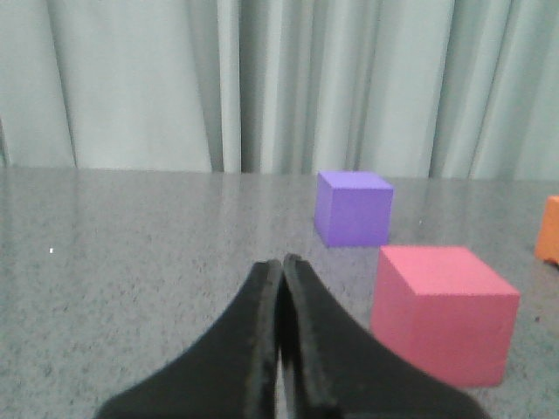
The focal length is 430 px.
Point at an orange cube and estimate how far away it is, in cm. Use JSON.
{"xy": [546, 252], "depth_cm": 41.0}
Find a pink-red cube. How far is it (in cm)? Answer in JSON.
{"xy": [443, 312], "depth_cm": 23.1}
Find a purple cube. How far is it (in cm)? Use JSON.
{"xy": [354, 200], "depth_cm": 40.7}
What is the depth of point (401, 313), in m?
0.246
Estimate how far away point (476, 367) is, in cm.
24.3
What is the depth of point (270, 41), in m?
0.625
